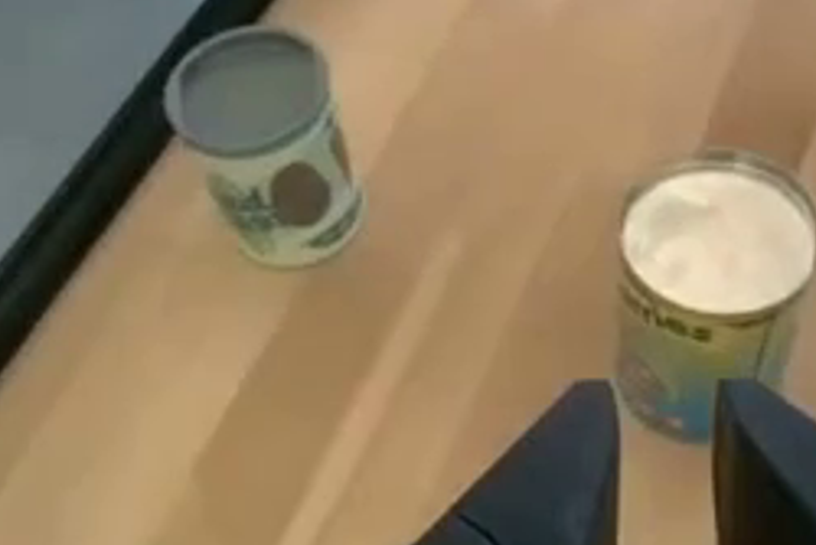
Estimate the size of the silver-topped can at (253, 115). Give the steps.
True size ~ 10.3 cm
Opposite edges: (230, 30), (295, 266)
Size in pixels = sqrt((295 - 230)**2 + (266 - 30)**2) = 245 px
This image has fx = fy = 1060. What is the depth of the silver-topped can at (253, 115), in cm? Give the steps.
Depth = focal length * true size / size in pixels = 1060 * 10.3 / 245 = 44.6 cm
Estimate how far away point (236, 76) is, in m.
0.426
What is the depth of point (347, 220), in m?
0.465
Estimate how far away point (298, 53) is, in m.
0.430
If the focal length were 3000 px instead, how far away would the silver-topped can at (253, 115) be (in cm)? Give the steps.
Depth = focal length * true size / size in pixels = 3000 * 10.3 / 245 = 126.1 cm
